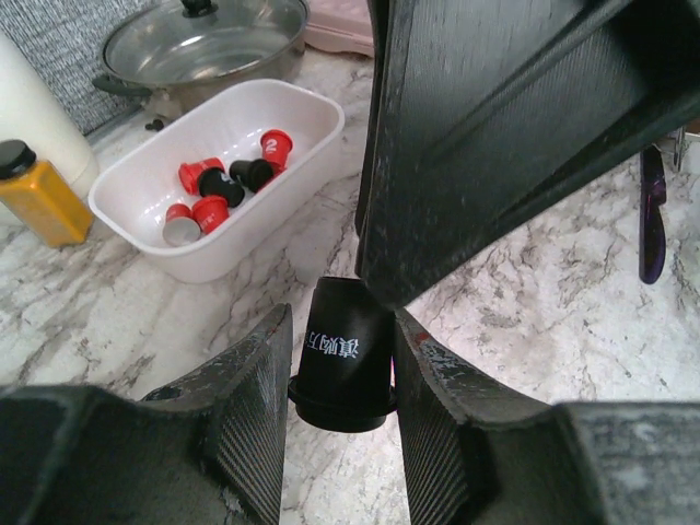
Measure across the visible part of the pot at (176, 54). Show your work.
Real span: about 24.9 cm
Opposite edges: (101, 59), (301, 59)
Span in the image = 301 - 101 = 200 px
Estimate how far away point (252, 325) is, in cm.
36.7
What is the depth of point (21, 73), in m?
0.404
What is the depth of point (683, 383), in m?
0.305
